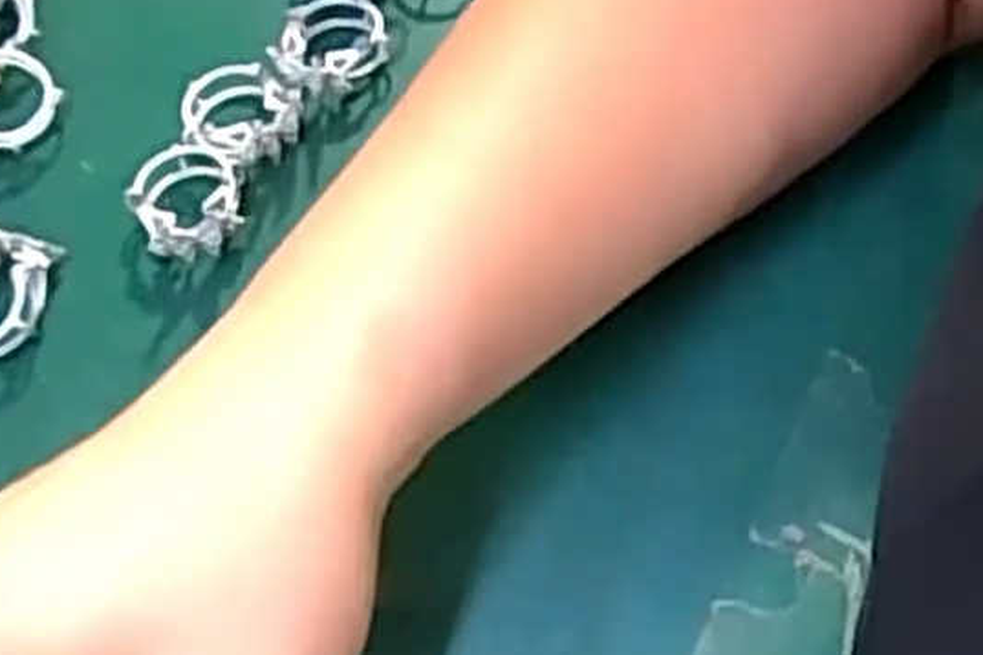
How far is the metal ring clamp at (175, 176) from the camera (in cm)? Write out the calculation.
Endpoints: (125, 198), (242, 198)
Physical span: about 2.8 cm
Span in pixels = 242 - 125 = 117 px
Focal length: about 1410 px
Depth = focal length * physical span / span in pixels = 1410 * 2.8 / 117 = 33.7 cm
